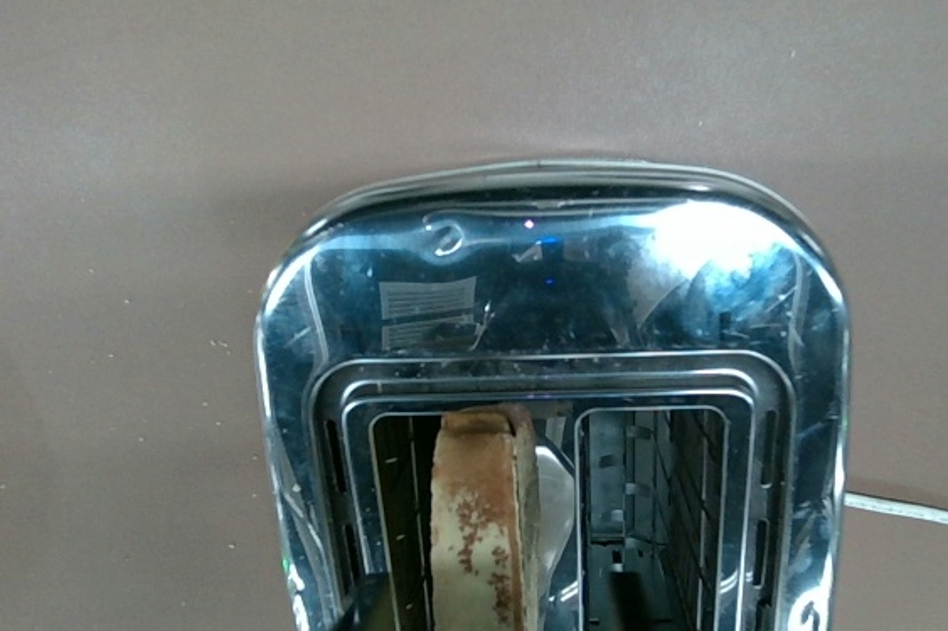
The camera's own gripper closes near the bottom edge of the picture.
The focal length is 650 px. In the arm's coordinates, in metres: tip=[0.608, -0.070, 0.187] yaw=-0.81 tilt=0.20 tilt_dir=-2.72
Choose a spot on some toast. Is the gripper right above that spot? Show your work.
Toast: pixel (485, 517)
Where the gripper would land: (499, 603)
Offset right in the picture ≈ 0.000 m
Offset up in the picture ≈ 0.033 m
Picture right, in the arm's axes = (cos(yaw), sin(yaw)) = (cos(-0.81), sin(-0.81)) = (0.689, -0.724)
Picture up, in the arm's axes = (-sin(yaw), cos(yaw)) = (0.724, 0.689)
Move = offset right · picture right + offset up · picture up = 0.000 · (0.689, -0.724) + 0.033 · (0.724, 0.689) = (0.024, 0.023) m
New position = tip + move = (0.608, -0.070) + (0.024, 0.023) = (0.632, -0.047) m
Length of the move = √(0.024² + 0.023²) = 0.033 m
Lined up (within 0.02 m)? 0.033 ≥ 0.02, so no
